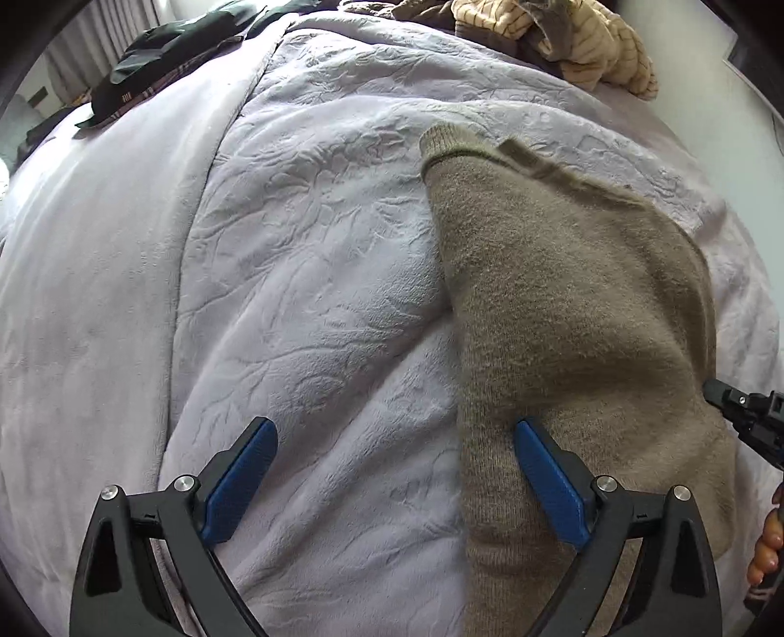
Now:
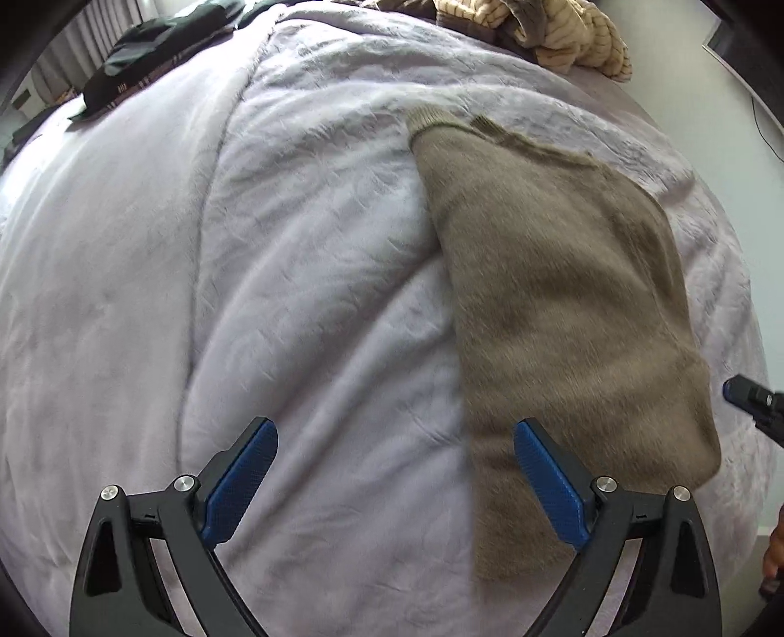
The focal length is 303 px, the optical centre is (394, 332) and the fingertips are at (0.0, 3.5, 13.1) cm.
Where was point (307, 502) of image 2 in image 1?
[288, 580]
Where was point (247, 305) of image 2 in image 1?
[222, 367]
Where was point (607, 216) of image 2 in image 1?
[651, 272]
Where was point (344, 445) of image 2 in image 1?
[328, 531]
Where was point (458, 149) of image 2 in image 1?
[481, 181]
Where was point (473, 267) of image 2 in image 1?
[488, 330]
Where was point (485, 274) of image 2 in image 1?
[501, 338]
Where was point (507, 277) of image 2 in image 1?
[527, 344]
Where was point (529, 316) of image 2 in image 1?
[549, 393]
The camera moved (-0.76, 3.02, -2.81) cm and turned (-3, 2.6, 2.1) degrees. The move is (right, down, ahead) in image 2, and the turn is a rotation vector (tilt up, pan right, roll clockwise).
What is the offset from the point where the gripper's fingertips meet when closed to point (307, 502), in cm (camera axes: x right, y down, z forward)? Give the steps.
Same point in image 1: (288, 580)
Lens distortion: too large to triangulate
Depth by eye ≈ 13.8 cm
Right of the camera ≈ -4.6 cm
Down from the camera ≈ 9.0 cm
Offset = (right, down, depth) − fingertips = (-4.6, 9.0, 13.8) − (0.0, 3.5, 13.1) = (-4.6, 5.5, 0.7) cm
Between the fingers? no
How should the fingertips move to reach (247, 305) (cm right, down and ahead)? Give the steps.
Same point in image 1: (222, 367)
Lens distortion: too large to triangulate
Depth by eye ≈ 16.2 cm
Right of the camera ≈ -8.6 cm
Down from the camera ≈ -1.6 cm
Offset = (right, down, depth) − fingertips = (-8.6, -1.6, 16.2) − (0.0, 3.5, 13.1) = (-8.6, -5.1, 3.1) cm
Between the fingers? no
